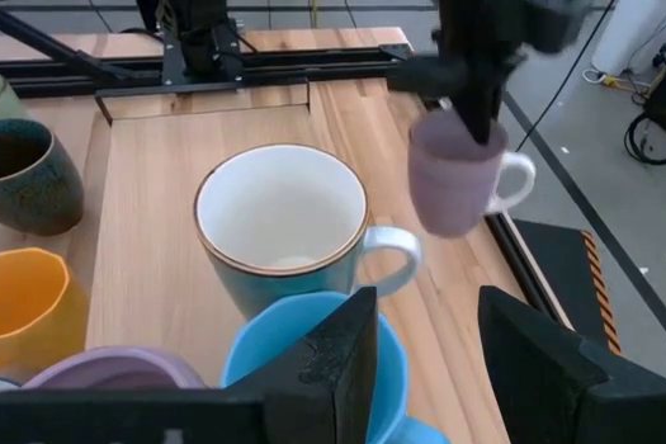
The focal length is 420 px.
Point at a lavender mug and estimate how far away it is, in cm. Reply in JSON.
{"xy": [450, 188], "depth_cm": 35.6}
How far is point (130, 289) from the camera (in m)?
0.310
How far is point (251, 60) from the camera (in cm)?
73.4
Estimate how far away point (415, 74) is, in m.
0.296
